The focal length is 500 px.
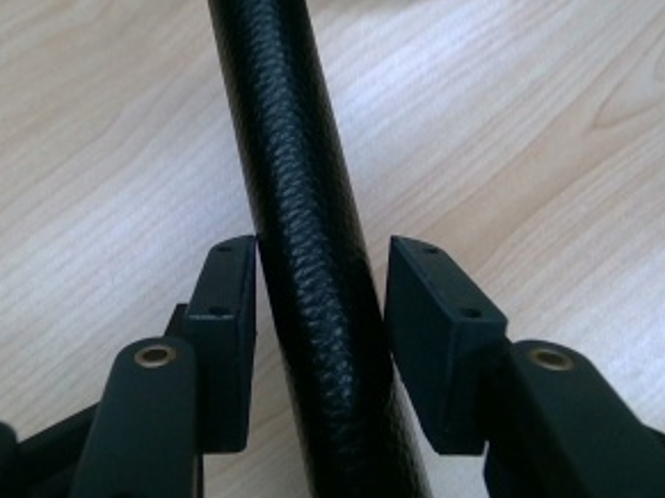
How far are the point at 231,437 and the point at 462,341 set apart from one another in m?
0.040

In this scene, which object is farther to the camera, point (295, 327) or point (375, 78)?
point (375, 78)

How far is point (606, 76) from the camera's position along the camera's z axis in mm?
205

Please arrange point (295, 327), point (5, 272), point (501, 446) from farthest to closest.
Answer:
point (5, 272)
point (295, 327)
point (501, 446)

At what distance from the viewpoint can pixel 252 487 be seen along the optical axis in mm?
167

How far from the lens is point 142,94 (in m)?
0.202

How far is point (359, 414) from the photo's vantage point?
0.301ft

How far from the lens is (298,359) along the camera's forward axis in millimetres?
96

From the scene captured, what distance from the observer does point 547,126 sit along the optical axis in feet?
0.656

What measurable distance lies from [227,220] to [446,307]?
12.5cm

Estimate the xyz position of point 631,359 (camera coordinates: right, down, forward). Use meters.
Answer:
(0.100, 0.037, 0.179)

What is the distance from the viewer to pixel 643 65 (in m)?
0.206

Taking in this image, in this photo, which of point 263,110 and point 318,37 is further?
point 318,37

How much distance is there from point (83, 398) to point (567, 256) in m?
0.183

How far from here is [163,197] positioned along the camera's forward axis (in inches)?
7.52

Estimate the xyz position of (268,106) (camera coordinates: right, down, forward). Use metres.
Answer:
(-0.014, -0.031, 0.108)

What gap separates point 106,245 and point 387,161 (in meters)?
0.115
